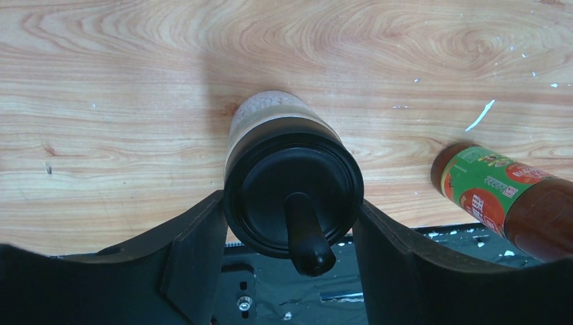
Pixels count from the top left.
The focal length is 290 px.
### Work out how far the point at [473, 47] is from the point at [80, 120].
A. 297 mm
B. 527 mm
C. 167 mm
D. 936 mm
A

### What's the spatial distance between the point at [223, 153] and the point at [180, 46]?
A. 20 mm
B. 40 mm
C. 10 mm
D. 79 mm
D

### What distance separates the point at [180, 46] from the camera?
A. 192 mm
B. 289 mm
A

